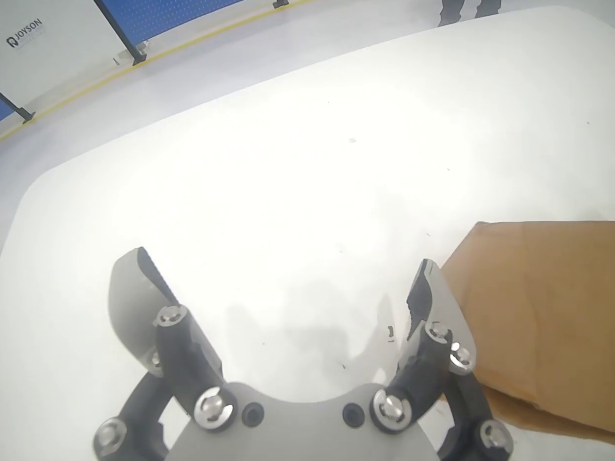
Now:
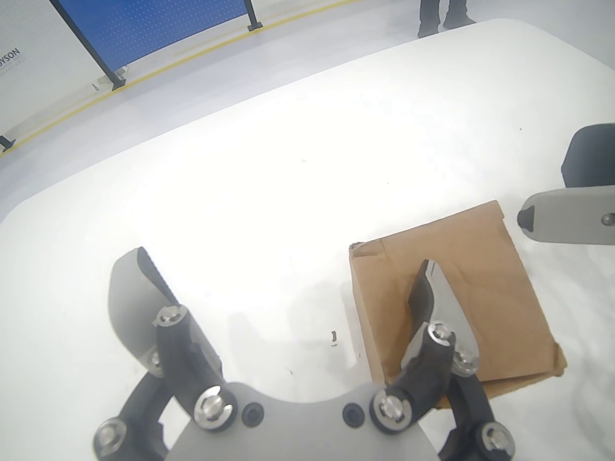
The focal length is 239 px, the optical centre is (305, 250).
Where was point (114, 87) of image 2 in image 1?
[135, 62]
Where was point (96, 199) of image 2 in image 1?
[126, 174]
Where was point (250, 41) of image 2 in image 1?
[275, 18]
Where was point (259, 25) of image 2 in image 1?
[285, 2]
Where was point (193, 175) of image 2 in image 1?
[232, 153]
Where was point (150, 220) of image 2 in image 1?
[185, 199]
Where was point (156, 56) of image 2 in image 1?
[178, 31]
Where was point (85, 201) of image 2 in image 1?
[114, 175]
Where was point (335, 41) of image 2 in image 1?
[365, 22]
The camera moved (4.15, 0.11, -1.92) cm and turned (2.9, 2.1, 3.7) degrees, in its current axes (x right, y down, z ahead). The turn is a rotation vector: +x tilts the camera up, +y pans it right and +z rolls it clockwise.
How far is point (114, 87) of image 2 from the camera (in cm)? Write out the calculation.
Match in image 1: (135, 62)
Lens distortion: too large to triangulate
Depth by eye ≈ 237.2 cm
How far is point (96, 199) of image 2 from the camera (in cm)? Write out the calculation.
Match in image 1: (126, 174)
Lens distortion: too large to triangulate
Depth by eye ≈ 34.2 cm
